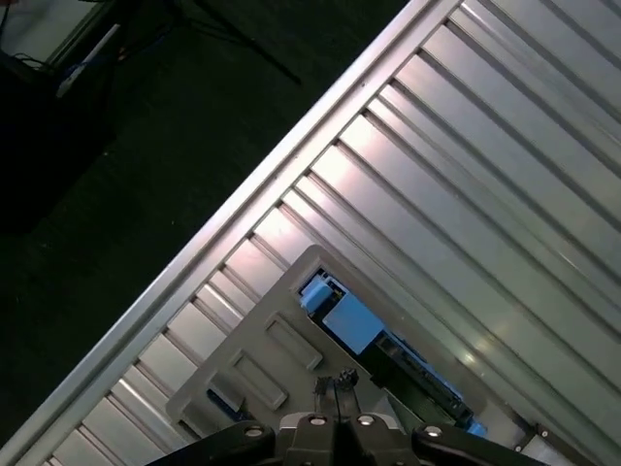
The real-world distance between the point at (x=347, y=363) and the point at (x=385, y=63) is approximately 0.28 m.
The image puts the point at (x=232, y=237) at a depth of 0.36 m.
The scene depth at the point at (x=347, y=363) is 0.34 m.
